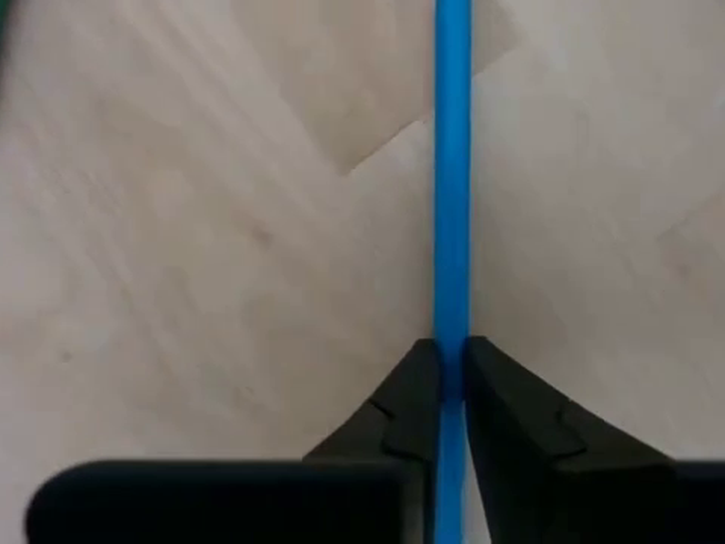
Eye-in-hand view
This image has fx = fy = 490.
How far is the spot at pixel (203,215) from me, looking through this camera in millimetres?
about 115 millimeters
Depth estimate for the spot at pixel (490,89), please. Measure in millimetres.
about 103 millimeters
How far off is the spot at pixel (301,97) from whoever took this picture in millimetres?
about 108 millimeters
Measure how far the spot at pixel (92,417) and the spot at pixel (490,89) are from each other. Measure in millimetres.
about 122 millimeters
Let me know the depth of the spot at pixel (92,417). Measure in millimetres.
about 125 millimeters
please estimate depth for the spot at pixel (481,313)
Measure in millimetres.
about 109 millimeters
How far does the camera sit from the spot at pixel (280,375) in millimetres?
about 117 millimeters
